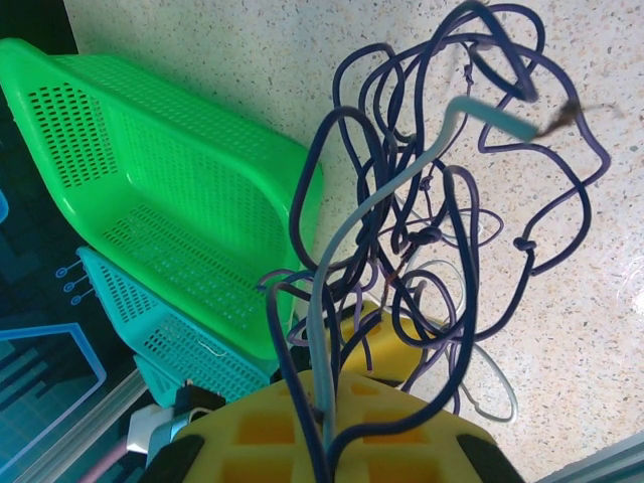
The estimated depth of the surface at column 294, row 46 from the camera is 0.31 m.
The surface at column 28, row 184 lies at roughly 0.49 m from the camera.
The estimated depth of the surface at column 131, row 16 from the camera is 0.39 m.
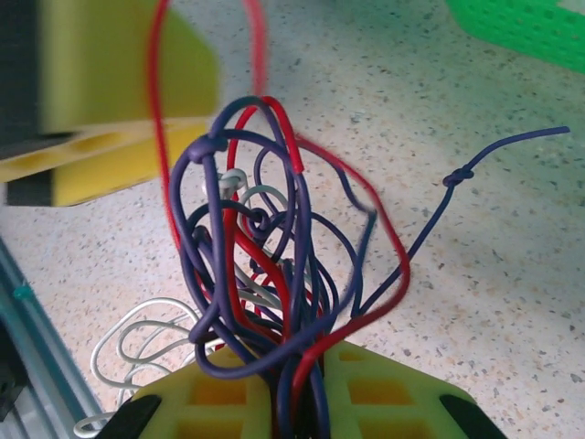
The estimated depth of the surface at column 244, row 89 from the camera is 0.26 m.
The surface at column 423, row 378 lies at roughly 0.07 m from the camera.
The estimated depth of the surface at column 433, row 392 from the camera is 0.06 m.
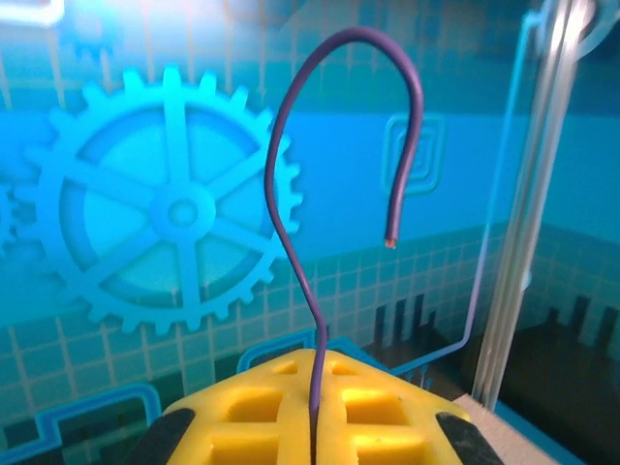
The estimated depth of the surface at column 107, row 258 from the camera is 0.38 m.
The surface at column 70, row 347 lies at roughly 0.39 m from the camera.
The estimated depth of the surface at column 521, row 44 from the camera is 0.58 m.
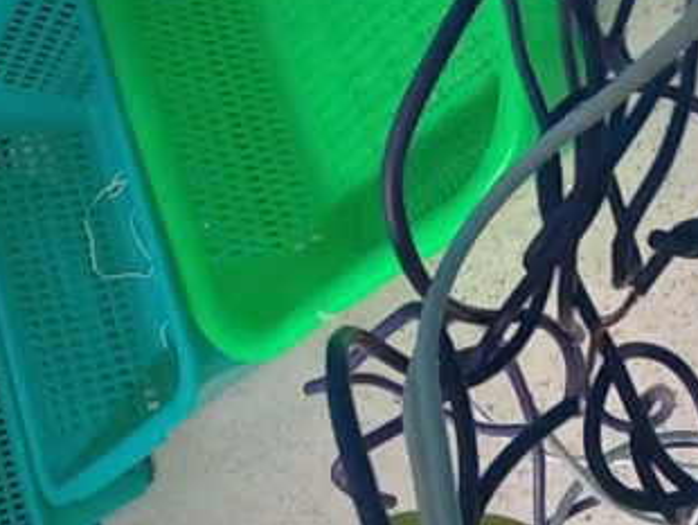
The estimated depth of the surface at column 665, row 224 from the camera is 0.37 m.
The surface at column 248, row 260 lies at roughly 0.50 m from the camera.
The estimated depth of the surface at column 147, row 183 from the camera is 0.50 m.
